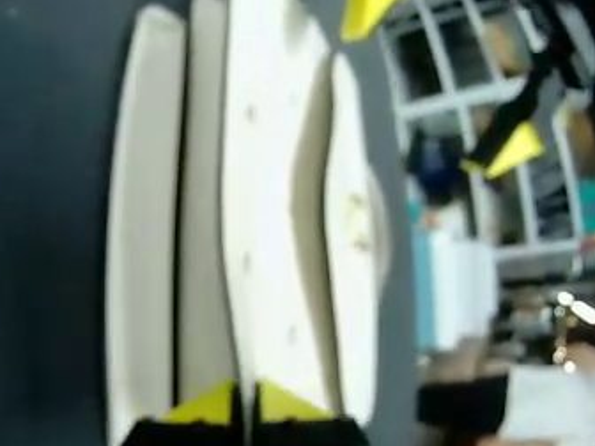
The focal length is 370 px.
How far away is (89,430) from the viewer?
0.10 meters

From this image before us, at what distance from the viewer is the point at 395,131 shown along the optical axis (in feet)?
1.58

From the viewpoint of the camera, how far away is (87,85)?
0.407 feet

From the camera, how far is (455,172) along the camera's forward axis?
2730 mm

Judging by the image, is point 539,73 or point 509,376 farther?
point 509,376

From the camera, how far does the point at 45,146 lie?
4.23 inches

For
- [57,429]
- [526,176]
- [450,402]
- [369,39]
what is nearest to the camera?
[57,429]

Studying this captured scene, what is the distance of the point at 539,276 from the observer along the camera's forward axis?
2.77 metres

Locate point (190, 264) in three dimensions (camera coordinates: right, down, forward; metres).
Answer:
(-0.043, 0.017, 0.147)

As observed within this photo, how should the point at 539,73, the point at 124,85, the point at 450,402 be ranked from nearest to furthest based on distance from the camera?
the point at 124,85, the point at 539,73, the point at 450,402

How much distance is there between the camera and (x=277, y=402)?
83 mm

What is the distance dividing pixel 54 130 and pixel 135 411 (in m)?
0.11

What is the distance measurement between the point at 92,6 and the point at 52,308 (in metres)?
0.13

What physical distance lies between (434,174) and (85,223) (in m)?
2.84

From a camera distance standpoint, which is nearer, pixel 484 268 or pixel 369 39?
pixel 369 39

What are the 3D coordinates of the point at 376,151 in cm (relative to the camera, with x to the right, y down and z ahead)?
(8.6, -7.7, 39.8)

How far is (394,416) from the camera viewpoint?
366 mm

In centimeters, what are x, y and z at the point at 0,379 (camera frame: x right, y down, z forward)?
(-9.0, 4.9, 8.2)

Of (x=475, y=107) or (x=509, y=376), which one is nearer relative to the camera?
(x=509, y=376)

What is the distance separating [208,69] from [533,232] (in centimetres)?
262.4

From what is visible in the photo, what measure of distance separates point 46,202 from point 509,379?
84.65 inches

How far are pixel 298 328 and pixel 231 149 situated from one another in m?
0.07

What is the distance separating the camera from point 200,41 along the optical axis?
0.17m
